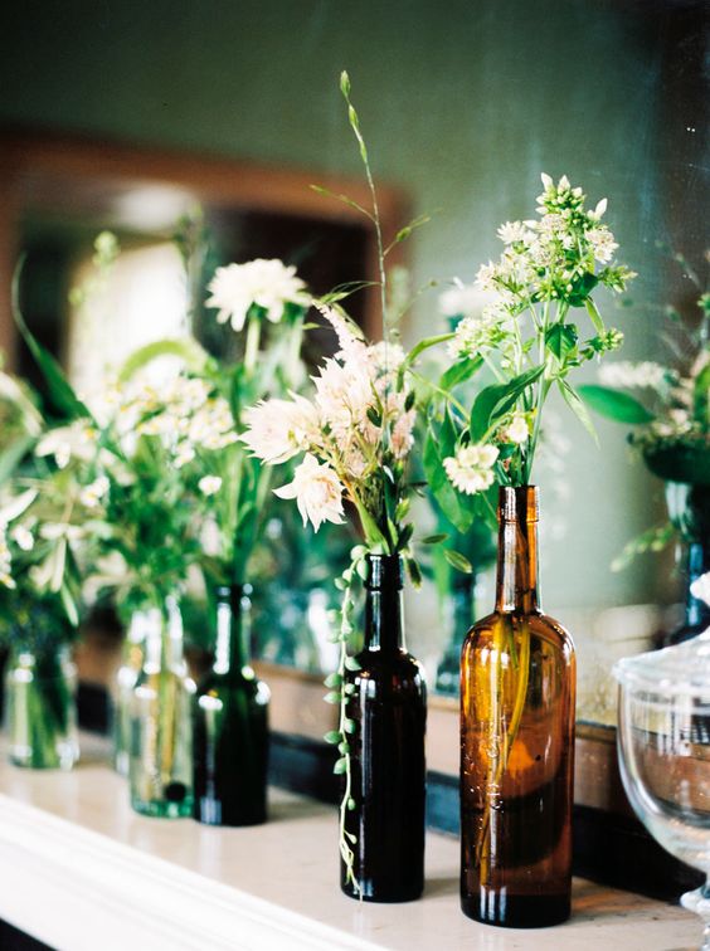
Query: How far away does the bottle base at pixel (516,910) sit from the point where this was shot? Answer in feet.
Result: 4.1 feet
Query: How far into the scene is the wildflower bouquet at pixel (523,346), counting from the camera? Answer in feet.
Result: 4.0 feet
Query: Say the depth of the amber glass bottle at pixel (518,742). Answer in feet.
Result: 4.0 feet
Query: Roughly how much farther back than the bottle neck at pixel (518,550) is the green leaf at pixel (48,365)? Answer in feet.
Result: 1.1 feet
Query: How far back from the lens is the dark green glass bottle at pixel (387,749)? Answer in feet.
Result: 4.2 feet
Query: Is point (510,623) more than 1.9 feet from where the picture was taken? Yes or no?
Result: Yes
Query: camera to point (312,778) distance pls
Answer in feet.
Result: 5.3 feet
